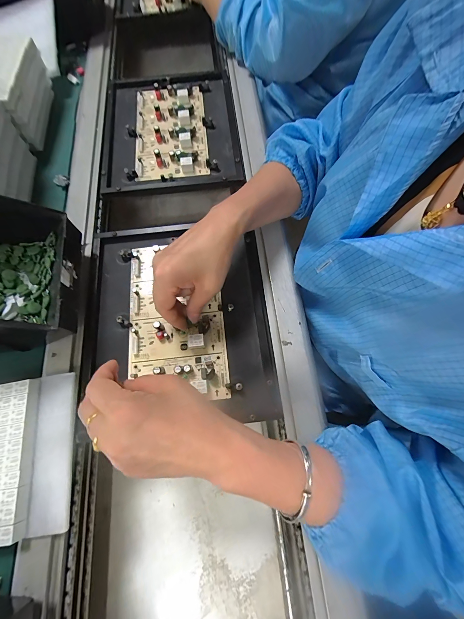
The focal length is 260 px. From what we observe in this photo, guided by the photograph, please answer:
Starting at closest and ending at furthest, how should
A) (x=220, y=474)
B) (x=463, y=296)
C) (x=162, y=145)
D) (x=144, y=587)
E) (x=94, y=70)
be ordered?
1. (x=463, y=296)
2. (x=220, y=474)
3. (x=144, y=587)
4. (x=162, y=145)
5. (x=94, y=70)

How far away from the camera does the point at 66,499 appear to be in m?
0.270

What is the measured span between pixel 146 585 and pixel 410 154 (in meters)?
0.543

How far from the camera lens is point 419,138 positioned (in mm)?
166

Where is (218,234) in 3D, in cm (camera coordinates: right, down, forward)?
(-1.5, -7.9, 27.2)

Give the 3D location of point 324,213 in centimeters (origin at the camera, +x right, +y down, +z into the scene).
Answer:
(9.8, -10.2, 27.3)

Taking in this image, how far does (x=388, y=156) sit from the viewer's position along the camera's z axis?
0.178 metres

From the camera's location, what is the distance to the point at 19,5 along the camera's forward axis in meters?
0.507

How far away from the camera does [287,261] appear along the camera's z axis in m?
0.361

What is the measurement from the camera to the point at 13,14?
0.527 m

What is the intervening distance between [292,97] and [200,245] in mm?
697

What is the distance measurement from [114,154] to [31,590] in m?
0.582

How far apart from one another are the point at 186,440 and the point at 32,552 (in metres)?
0.229

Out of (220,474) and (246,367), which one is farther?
(246,367)

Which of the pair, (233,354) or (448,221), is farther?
(233,354)

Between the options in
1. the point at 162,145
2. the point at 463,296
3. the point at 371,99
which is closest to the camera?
the point at 463,296

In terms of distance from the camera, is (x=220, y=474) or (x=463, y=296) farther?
(x=220, y=474)

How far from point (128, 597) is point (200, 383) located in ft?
1.004

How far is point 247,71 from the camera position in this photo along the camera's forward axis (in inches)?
20.07

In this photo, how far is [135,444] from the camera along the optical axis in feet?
0.622

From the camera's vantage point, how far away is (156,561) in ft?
1.120

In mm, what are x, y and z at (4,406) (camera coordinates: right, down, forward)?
(-257, 109, 289)

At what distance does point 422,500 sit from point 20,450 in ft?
1.258
